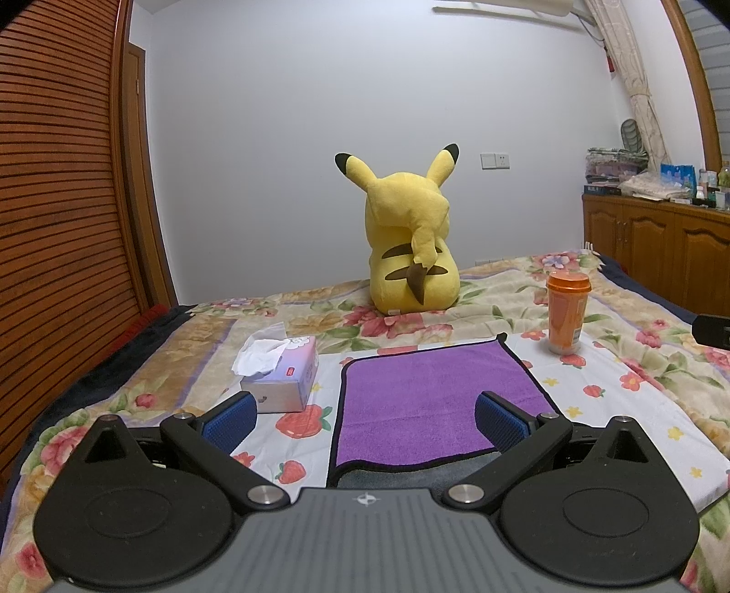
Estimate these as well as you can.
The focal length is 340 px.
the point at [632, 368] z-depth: 46.0 cm
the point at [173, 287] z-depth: 184.8 cm
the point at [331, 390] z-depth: 53.2 cm
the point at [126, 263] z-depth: 79.4 cm
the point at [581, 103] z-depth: 150.8 cm
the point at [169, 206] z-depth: 171.8 cm
